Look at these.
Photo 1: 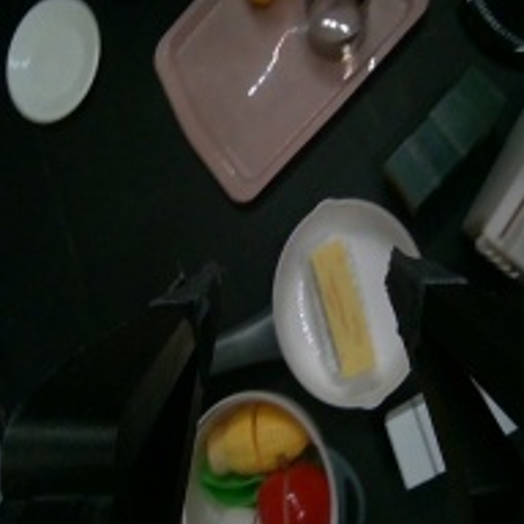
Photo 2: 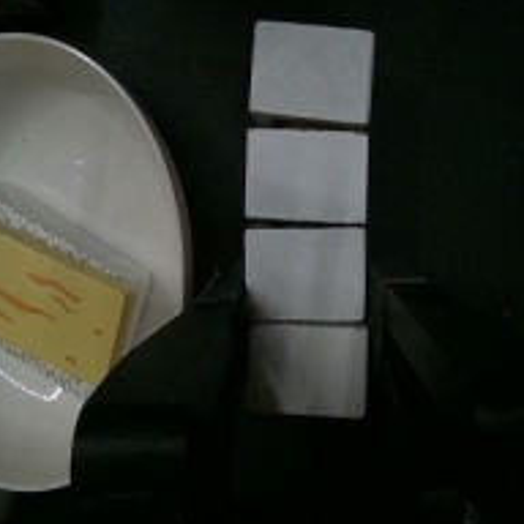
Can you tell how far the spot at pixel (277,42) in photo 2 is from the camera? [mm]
126 mm.
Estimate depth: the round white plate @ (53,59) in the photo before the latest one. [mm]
446 mm.
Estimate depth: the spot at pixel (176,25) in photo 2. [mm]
167 mm.
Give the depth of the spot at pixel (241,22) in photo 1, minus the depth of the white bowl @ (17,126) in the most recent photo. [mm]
247 mm.
